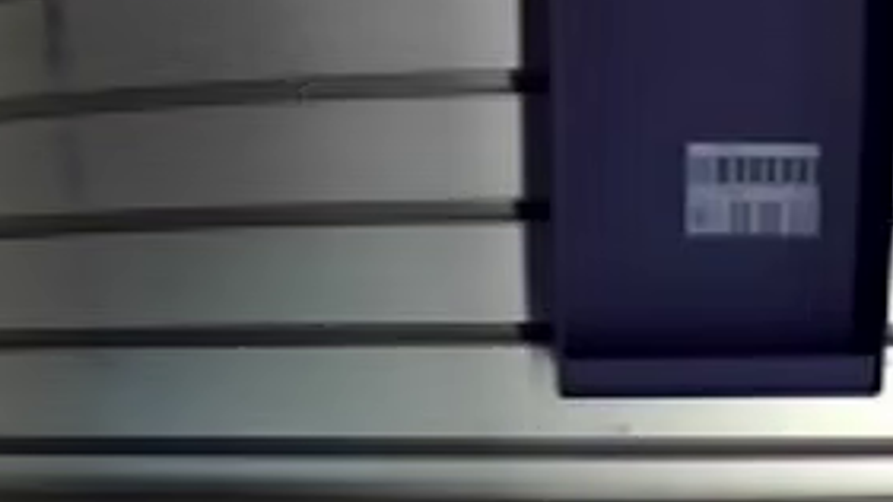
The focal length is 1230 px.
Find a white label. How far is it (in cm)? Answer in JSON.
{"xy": [751, 185], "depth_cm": 45.0}
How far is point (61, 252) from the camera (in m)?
0.47
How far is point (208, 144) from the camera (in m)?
0.46
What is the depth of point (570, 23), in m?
0.43
